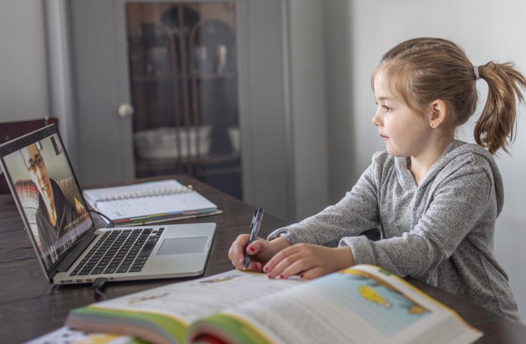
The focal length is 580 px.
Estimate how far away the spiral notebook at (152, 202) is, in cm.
152.4
